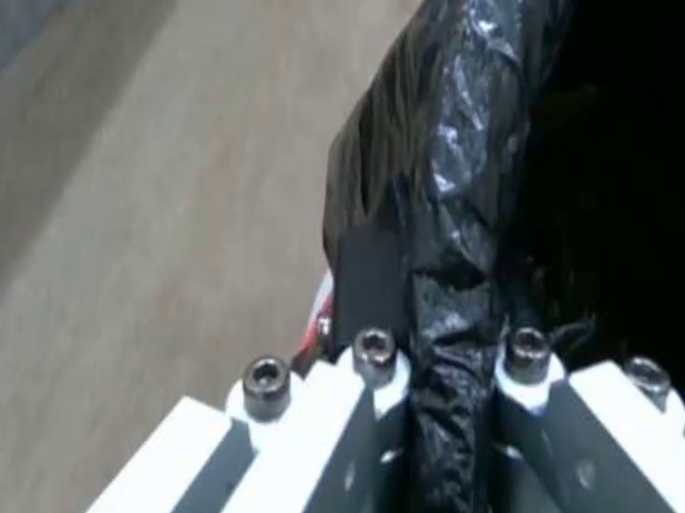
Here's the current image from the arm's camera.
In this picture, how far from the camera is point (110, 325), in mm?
497 mm.
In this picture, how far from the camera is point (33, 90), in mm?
594 mm.
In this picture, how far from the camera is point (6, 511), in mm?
434 mm.
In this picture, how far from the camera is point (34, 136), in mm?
570 mm.
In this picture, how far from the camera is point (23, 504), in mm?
436 mm.
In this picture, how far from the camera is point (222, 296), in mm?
514 mm.
